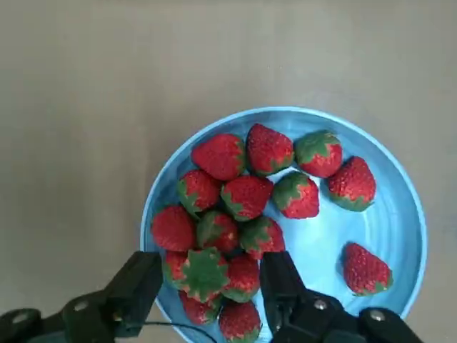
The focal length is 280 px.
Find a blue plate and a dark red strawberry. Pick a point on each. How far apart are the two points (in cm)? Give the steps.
Blue plate: pixel (400, 214), depth ≈ 19.2 cm
Dark red strawberry: pixel (242, 207), depth ≈ 18.3 cm
Gap across the image ≈ 11.1 cm
Depth gap = 19.2 − 18.3 = 0.9 cm
Total distance = √(gap across the image² + depth gap²) = √(11.1² + 0.9²) = 11.1 cm
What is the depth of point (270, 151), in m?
0.18
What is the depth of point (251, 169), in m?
0.19
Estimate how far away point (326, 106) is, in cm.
20.2
